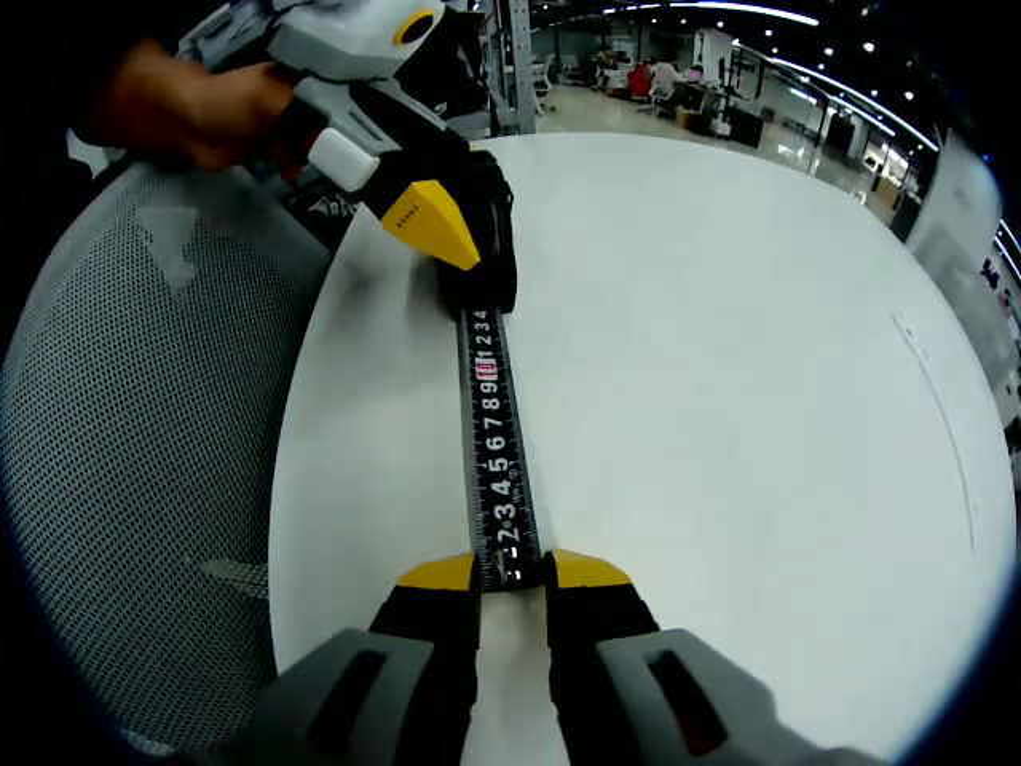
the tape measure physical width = 0.023 metres
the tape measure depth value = 0.111 metres
